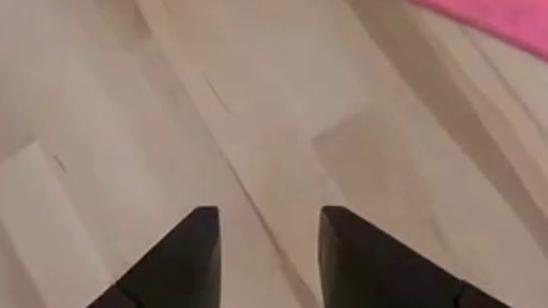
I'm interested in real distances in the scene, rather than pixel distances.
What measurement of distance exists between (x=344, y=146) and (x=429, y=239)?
7.2 centimetres

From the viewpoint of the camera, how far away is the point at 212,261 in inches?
3.41

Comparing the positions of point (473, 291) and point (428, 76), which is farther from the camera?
point (428, 76)

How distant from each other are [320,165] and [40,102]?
0.172 m

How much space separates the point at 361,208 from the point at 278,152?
58mm

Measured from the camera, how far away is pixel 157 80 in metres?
0.365

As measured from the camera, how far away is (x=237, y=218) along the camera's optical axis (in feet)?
1.180

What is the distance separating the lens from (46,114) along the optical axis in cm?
35.9

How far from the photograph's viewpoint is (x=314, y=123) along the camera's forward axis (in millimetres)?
368

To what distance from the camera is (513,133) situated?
37.4 centimetres

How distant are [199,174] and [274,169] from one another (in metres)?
0.045

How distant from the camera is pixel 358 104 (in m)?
0.371

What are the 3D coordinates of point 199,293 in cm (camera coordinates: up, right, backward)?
(-1.7, -0.9, -7.4)

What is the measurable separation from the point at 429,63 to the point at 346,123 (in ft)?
0.206

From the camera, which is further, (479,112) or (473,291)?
(479,112)

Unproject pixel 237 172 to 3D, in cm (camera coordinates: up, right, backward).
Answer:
(-1.1, -2.2, -36.2)

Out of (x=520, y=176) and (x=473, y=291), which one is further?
(x=520, y=176)

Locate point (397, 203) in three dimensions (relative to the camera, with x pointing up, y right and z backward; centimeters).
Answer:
(-2.8, 7.1, -36.6)

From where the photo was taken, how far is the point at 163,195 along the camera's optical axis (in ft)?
1.175

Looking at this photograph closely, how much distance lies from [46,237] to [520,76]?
0.976ft

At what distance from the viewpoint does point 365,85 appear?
37.2 centimetres
